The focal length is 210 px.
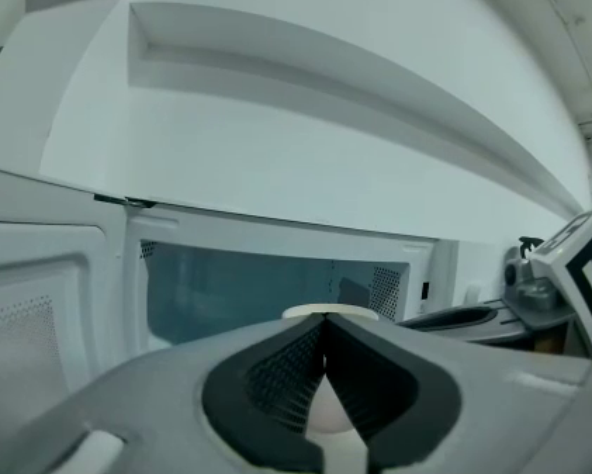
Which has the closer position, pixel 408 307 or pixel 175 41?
pixel 408 307

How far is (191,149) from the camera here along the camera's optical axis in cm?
49.0

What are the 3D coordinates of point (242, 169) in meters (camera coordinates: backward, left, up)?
(-0.519, 0.139, 0.168)

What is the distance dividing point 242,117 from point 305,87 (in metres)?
0.21

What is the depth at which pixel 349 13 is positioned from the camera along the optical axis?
1.247 feet

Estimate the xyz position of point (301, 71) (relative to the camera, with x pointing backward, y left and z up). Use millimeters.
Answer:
(-527, -2, 498)

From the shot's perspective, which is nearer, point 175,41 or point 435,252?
point 435,252

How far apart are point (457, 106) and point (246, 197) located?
0.75 metres

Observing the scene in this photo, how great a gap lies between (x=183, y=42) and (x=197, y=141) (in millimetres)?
319

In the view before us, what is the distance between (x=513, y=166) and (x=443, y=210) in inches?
29.91

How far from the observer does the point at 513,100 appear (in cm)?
58.2

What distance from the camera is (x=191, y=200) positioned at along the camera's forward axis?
0.50m

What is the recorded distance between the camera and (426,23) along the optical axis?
0.44 meters

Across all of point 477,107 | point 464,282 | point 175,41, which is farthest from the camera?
point 477,107

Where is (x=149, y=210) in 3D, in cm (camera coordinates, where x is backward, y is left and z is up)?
(-17.0, 12.8, 2.0)

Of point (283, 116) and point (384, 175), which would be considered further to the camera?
point (384, 175)

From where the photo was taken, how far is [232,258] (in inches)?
17.95

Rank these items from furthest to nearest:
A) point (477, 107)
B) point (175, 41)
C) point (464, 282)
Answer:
point (477, 107) → point (175, 41) → point (464, 282)

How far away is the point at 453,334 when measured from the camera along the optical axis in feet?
0.37

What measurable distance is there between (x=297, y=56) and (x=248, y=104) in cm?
19.9

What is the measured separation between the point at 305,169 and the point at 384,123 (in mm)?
330

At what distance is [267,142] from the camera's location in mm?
527

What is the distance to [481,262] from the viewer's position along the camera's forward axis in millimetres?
222
